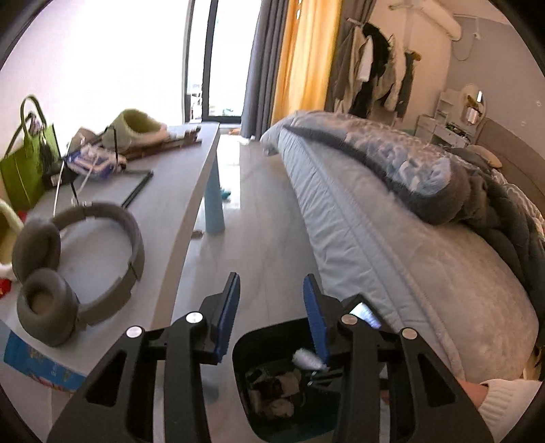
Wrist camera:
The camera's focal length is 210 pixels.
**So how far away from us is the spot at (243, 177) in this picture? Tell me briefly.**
It's about 1251 millimeters away.

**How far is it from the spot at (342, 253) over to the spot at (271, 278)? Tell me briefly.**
I'd say 363 millimeters.

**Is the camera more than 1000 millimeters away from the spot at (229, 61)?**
Yes

